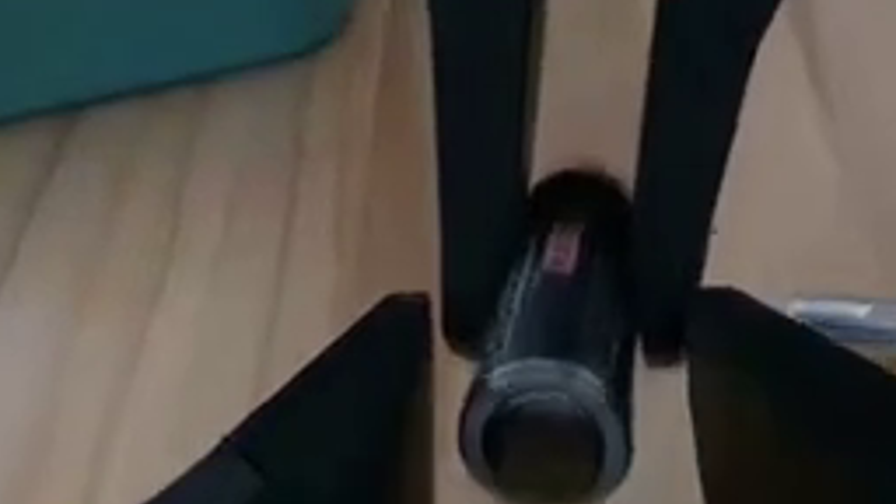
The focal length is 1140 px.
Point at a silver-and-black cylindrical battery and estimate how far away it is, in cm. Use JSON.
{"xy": [551, 393], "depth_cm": 9.0}
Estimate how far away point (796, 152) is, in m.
0.322
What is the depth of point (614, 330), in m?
0.100
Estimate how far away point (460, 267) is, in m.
0.112
